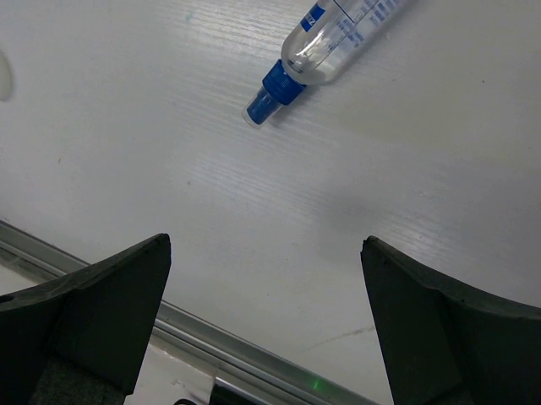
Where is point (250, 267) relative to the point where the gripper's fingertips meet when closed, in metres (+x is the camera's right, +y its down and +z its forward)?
(-0.017, 0.037, 0.129)

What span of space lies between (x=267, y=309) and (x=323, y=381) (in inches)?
3.31

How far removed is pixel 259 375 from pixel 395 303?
264 millimetres

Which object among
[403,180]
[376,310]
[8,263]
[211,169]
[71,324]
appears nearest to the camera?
[71,324]

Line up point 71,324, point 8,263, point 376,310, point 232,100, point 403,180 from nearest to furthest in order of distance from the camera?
1. point 71,324
2. point 376,310
3. point 403,180
4. point 232,100
5. point 8,263

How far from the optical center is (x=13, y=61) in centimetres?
29.2

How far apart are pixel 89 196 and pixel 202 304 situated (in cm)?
15.1

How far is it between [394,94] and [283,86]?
0.066m

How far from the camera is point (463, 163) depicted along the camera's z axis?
0.194m

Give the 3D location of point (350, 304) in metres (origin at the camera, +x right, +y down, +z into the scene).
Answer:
(0.056, 0.080, 0.255)

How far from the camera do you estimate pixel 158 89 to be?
0.822ft

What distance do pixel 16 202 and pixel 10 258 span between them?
0.313 ft

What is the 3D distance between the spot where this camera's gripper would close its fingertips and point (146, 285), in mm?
52

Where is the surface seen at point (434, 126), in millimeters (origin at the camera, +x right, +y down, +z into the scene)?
(91, -43, 193)

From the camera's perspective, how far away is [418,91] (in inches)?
7.48

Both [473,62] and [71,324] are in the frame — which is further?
[473,62]

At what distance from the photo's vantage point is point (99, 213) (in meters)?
0.322

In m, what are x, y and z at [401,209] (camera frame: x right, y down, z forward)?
(0.081, 0.006, 0.217)

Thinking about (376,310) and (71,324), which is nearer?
(71,324)

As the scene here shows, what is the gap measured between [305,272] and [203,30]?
0.624 feet

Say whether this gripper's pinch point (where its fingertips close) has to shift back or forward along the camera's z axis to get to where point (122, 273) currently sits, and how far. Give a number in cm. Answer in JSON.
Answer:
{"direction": "back", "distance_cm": 4.5}

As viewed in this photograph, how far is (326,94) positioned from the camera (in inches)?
8.22

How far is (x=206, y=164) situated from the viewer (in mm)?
259

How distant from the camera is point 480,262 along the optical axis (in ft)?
0.690

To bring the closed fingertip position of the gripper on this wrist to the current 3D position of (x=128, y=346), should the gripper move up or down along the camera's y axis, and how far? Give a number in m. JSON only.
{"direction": "down", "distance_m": 0.029}

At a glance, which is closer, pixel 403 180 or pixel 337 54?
pixel 337 54

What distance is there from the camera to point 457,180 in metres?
0.198
